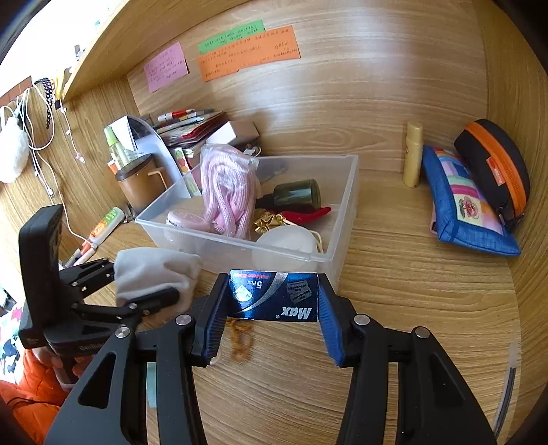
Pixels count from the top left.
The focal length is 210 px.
What's the camera depth reading for point (322, 378), in m? A rough figure will do. Reply in plain English.
Roughly 0.13 meters from the viewpoint.
0.073 meters — is the blue box at (274, 296) closer than that to the camera? True or false?
False
Point (109, 131) or point (103, 309): which one is nearer the camera? Reply in plain English.
Pretty sure it's point (103, 309).
